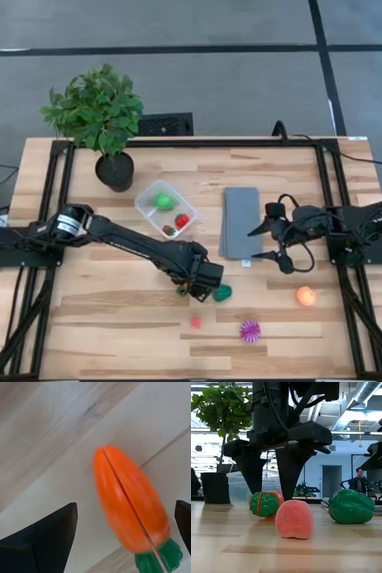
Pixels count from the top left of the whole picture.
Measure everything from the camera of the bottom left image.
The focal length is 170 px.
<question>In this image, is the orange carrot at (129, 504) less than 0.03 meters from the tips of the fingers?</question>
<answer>Yes.</answer>
